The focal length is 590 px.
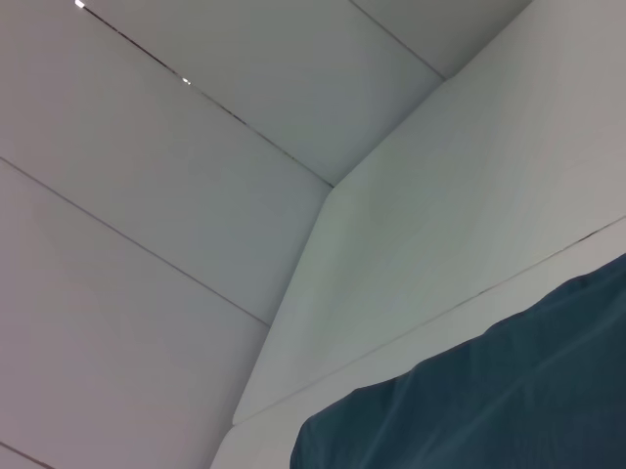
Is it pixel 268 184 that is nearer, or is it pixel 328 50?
pixel 328 50

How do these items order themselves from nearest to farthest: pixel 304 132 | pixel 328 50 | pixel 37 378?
pixel 37 378
pixel 328 50
pixel 304 132

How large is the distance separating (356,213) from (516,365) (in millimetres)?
628

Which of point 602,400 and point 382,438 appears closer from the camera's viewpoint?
point 602,400

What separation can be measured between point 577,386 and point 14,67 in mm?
1022

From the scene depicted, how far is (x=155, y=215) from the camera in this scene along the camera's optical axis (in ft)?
3.531

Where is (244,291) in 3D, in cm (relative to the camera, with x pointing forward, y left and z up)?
(111.8, 14.2, -10.2)

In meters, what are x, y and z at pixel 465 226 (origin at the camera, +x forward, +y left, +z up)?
(0.658, -0.162, 0.013)

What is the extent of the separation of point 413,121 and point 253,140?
34.0 centimetres

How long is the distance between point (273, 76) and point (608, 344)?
0.868 m

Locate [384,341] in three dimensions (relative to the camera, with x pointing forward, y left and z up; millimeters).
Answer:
(663, -74, -116)

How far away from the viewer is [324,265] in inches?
41.26

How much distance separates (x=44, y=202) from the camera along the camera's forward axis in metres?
0.989

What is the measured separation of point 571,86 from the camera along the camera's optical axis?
63.6 cm

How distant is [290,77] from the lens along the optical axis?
110.9 cm

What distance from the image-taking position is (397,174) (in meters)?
0.983

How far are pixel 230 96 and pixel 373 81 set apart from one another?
0.289 metres

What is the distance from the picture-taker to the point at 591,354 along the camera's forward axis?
38.7 centimetres

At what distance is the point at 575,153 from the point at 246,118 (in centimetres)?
77.4

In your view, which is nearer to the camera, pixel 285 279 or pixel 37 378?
pixel 37 378

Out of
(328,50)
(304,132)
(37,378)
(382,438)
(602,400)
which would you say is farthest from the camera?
(304,132)

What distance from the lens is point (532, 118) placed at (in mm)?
671

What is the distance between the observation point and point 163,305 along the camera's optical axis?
1.036 m
